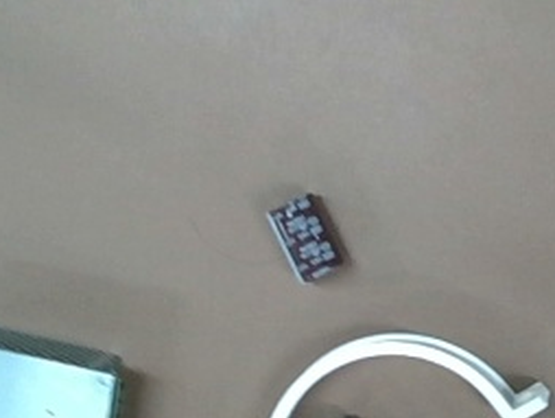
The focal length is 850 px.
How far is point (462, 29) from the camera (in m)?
0.49
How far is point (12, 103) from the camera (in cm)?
53.2
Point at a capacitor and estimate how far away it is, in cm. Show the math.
Position in the image: (309, 237)
Edges: (289, 199), (328, 277)
Size in pixels = √((328 - 289)² + (277 - 199)²) = 87 px
Physical size ≈ 5.0 cm
Distance = focal length · physical size / size in pixels = 850 · 5.0 / 87 = 48.9 cm
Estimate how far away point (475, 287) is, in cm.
50.2
